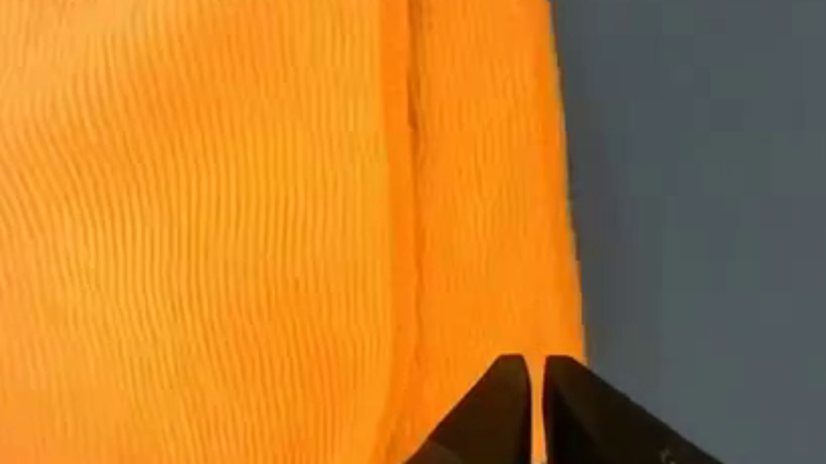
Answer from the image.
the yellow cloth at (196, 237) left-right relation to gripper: left
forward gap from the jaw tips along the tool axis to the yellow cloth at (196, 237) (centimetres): 4
